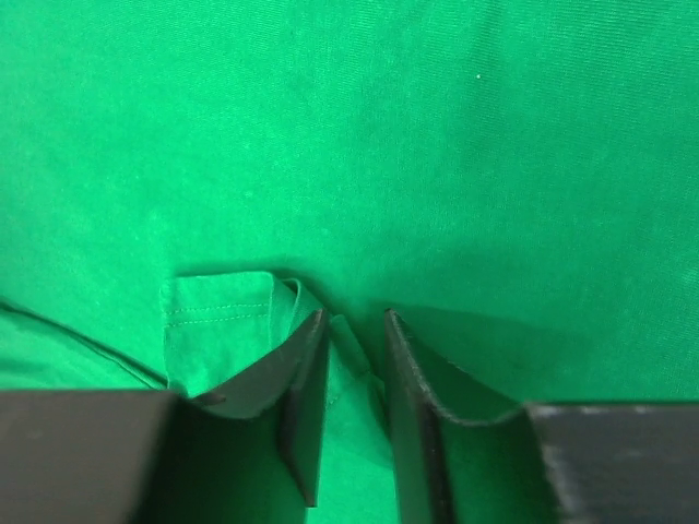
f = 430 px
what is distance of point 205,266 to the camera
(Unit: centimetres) Roughly 19.4 cm.
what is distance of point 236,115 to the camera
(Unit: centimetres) Roughly 16.7 cm.
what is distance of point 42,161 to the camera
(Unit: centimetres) Roughly 23.2 cm.
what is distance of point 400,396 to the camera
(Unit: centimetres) Roughly 9.5 cm.
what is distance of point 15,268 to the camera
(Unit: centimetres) Roughly 27.3 cm.
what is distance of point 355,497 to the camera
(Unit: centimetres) Roughly 18.5 cm.
